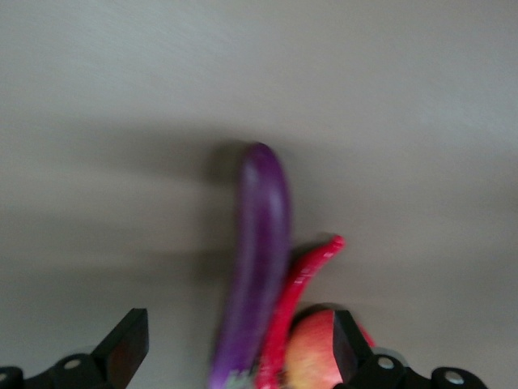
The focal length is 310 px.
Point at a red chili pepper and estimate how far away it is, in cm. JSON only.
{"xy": [312, 262], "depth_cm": 25.2}
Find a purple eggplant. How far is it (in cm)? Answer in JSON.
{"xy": [263, 196], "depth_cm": 20.3}
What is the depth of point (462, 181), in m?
0.282
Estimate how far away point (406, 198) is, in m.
0.274
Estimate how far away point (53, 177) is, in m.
0.206
